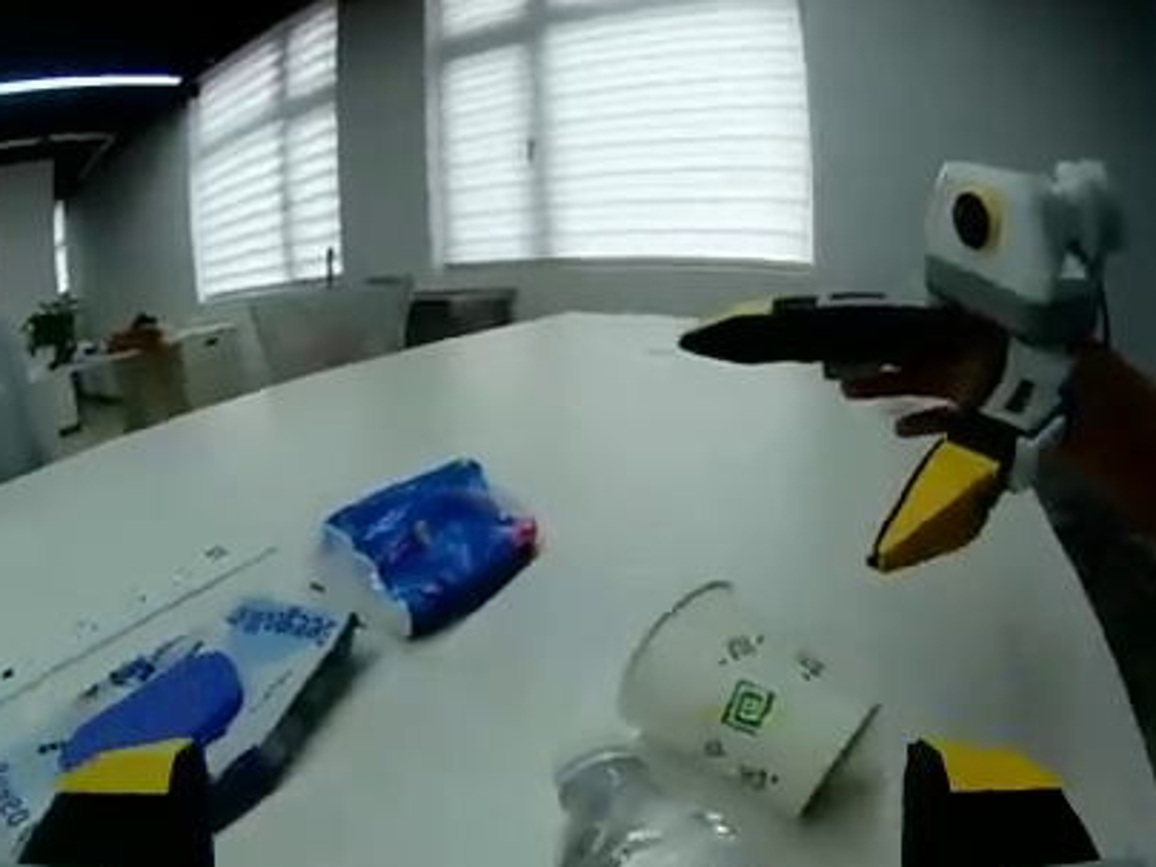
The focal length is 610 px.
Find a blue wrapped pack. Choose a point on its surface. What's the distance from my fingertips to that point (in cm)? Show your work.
Where the fingertips would meet: pixel (559, 703), depth ≈ 12.4 cm
Blue wrapped pack: pixel (416, 539), depth ≈ 33.6 cm
Forward = object depth − fingertip depth = 33.6 − 12.4 = 21.2 cm
Right of the fingertips ≈ -8.6 cm
Down from the fingertips ≈ -1.1 cm
Straight-line distance = √(forward² + right² + down²) = √(21.2² + (-8.6)² + (-1.1)²) = 22.9 cm
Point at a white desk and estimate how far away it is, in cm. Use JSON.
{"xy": [610, 430], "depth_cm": 65.4}
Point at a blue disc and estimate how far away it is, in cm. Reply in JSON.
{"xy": [153, 705], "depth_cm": 21.8}
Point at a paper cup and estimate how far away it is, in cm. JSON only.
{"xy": [748, 705], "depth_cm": 18.0}
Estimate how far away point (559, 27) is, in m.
2.047
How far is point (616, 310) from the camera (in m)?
2.332
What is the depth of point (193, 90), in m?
3.215
